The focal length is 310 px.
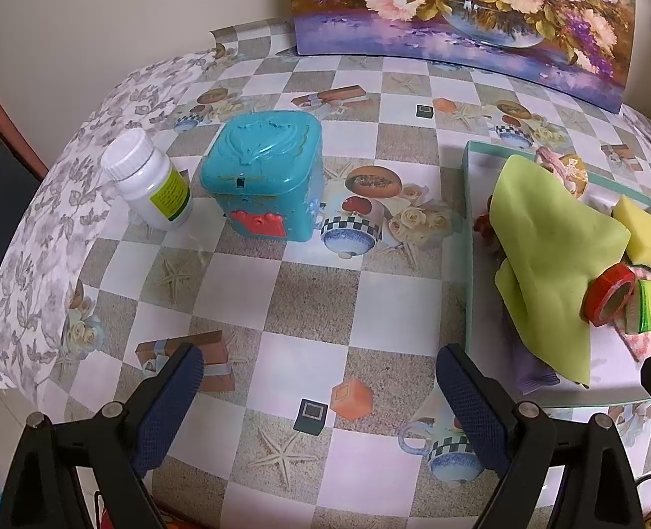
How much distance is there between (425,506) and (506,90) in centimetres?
49.1

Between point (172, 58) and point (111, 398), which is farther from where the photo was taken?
point (172, 58)

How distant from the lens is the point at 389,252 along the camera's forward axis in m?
0.25

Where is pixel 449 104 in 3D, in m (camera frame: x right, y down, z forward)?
(0.156, -0.198, 0.319)

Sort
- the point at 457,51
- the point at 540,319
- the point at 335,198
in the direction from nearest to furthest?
the point at 540,319 → the point at 335,198 → the point at 457,51

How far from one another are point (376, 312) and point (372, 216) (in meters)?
0.09

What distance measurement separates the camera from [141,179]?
0.22 metres

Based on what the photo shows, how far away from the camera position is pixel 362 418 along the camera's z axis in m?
0.19

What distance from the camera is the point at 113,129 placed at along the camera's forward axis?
40.9 centimetres

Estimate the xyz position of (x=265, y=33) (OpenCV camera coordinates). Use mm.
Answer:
(-105, -412, 420)

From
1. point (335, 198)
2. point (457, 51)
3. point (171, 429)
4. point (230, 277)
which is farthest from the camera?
point (457, 51)

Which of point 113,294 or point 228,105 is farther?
point 228,105

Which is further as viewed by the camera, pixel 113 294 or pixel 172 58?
pixel 172 58

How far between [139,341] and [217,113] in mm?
309

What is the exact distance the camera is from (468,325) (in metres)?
0.20

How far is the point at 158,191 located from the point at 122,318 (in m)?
0.13

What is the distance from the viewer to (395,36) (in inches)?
13.94

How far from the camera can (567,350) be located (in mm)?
168

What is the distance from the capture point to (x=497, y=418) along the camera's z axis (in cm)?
6.5

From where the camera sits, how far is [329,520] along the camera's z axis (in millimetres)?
159

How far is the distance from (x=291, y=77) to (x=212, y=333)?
363 millimetres

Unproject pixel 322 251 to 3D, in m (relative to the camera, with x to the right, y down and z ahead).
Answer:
(-0.003, -0.011, 0.254)

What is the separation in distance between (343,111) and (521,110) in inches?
9.60
